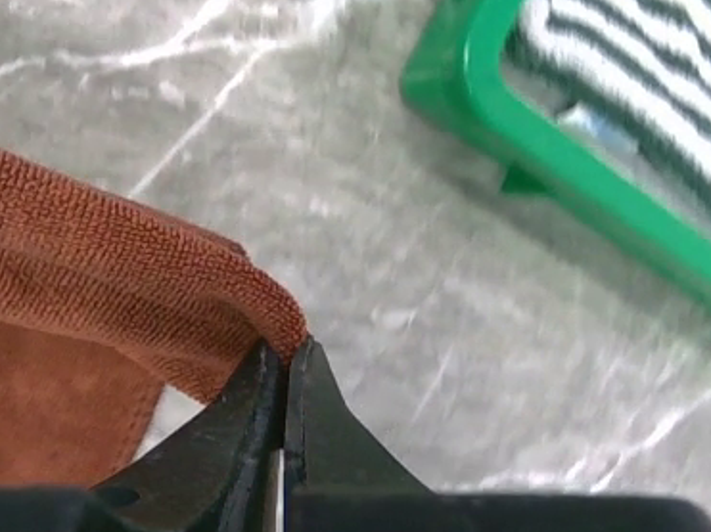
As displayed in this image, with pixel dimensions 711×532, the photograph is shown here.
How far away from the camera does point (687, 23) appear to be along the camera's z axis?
0.266 m

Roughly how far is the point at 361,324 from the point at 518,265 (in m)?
0.067

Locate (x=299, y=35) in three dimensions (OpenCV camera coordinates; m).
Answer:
(-0.018, -0.072, 0.235)

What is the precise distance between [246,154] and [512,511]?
207 millimetres

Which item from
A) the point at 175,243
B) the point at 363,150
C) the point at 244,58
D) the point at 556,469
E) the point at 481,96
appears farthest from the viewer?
the point at 556,469

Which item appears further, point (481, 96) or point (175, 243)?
point (481, 96)

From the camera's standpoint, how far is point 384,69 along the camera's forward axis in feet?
0.816

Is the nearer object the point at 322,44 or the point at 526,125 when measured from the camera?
the point at 526,125

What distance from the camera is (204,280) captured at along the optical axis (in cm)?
13.8

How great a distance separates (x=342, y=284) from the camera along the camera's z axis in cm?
25.1

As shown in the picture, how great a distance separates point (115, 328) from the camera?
146 millimetres

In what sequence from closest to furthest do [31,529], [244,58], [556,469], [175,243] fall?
[31,529] → [175,243] → [244,58] → [556,469]

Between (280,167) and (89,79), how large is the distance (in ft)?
0.206

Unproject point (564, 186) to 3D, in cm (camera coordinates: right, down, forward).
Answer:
(5.8, -2.2, 21.5)

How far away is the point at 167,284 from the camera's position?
5.47 inches

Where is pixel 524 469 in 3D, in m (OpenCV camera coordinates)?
(0.065, 0.079, 0.295)

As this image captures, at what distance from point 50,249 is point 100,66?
0.309ft

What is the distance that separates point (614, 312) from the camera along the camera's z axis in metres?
0.305

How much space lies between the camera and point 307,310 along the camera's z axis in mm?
247

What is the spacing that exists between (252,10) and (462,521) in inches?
8.52

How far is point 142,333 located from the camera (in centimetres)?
14.7

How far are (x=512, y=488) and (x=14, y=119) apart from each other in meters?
0.219

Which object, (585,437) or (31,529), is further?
(585,437)
